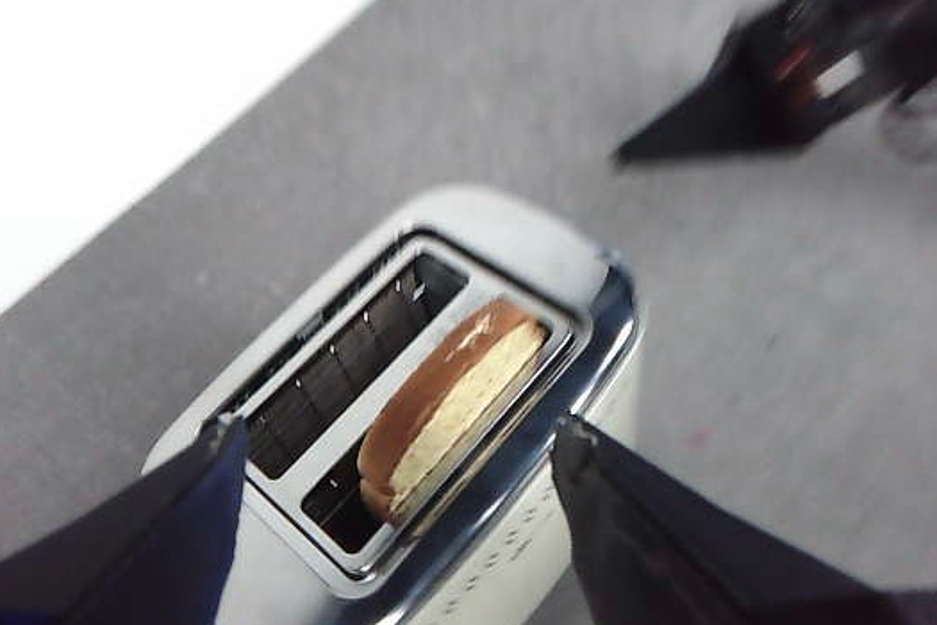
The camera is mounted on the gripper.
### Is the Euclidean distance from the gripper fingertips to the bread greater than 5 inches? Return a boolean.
True

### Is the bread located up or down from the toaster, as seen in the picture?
Up.

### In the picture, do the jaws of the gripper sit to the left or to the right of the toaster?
Right.

